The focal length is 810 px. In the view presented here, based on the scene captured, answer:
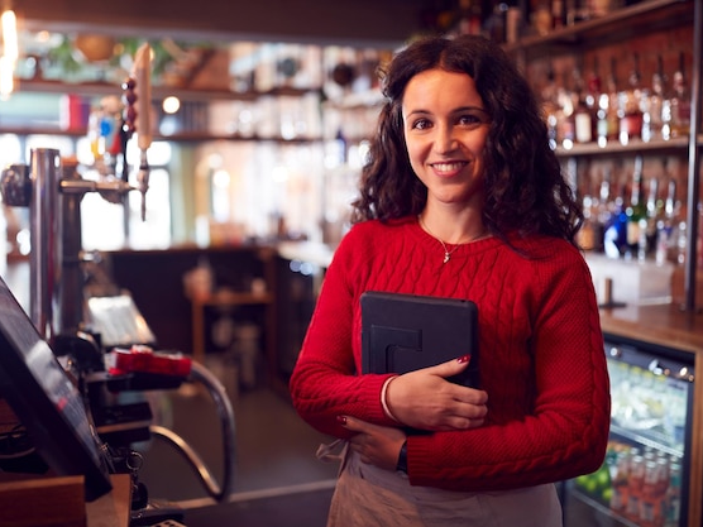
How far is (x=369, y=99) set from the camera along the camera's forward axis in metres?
5.43

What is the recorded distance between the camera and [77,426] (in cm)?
92

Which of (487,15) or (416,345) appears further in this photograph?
(487,15)

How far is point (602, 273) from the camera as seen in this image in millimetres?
3230

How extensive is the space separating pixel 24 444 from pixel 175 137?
4.97m

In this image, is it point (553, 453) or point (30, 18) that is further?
point (30, 18)

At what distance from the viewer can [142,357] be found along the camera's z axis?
1.64m

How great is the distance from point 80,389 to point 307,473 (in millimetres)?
2664

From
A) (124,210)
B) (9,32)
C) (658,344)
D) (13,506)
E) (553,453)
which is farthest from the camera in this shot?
(124,210)

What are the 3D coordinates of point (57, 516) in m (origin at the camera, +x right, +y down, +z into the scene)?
(-0.30, 0.26, 0.83)

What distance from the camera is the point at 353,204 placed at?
5.33ft

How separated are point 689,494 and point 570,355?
1.28 meters

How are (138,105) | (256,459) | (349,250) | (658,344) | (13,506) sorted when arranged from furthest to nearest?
(256,459) > (658,344) > (138,105) > (349,250) > (13,506)

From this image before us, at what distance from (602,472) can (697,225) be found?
95 cm

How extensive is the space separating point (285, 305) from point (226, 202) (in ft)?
17.7

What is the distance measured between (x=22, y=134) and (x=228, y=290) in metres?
1.82

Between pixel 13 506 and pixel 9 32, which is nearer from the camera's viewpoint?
pixel 13 506

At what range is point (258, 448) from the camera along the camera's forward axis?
446 centimetres

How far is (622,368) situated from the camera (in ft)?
9.15

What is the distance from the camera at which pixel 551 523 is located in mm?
1375

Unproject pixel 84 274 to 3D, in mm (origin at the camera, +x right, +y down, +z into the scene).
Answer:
(-705, 30, 2129)

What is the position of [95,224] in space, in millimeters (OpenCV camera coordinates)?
(-3943, -604, 12442)

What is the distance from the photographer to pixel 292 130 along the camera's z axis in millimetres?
6538
